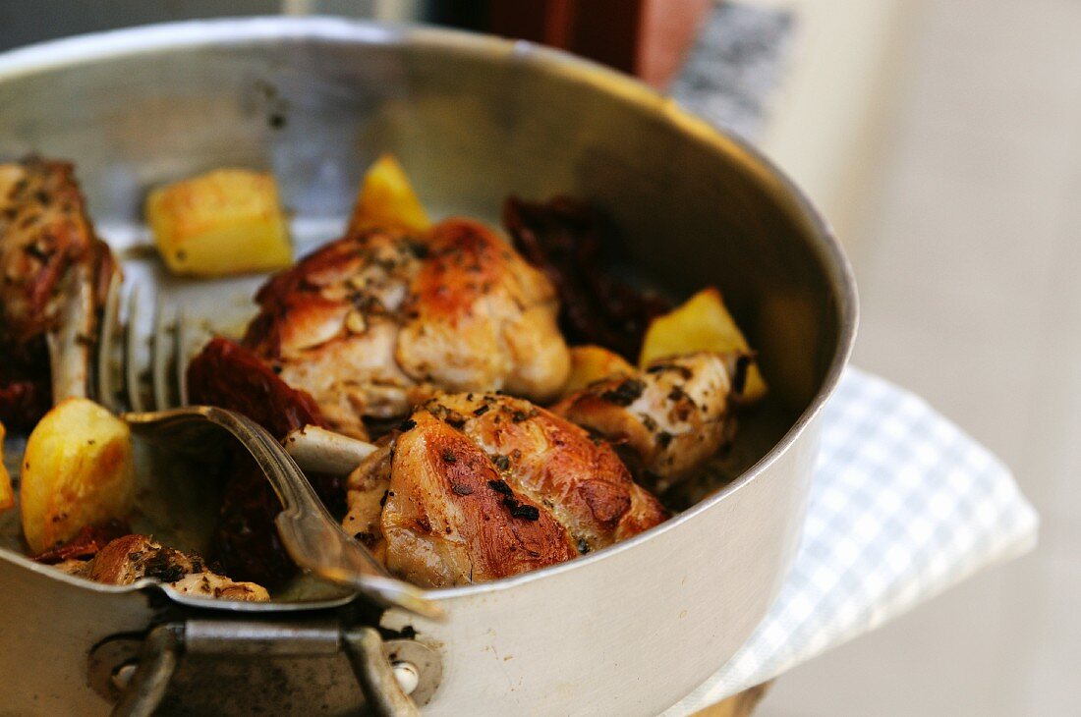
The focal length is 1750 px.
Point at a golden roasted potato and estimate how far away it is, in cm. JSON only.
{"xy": [75, 471], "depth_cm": 46.7}
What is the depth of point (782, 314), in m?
0.544
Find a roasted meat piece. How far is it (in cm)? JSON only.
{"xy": [409, 323], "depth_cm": 50.4}
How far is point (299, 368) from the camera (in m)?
0.491
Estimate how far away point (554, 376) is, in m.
0.515
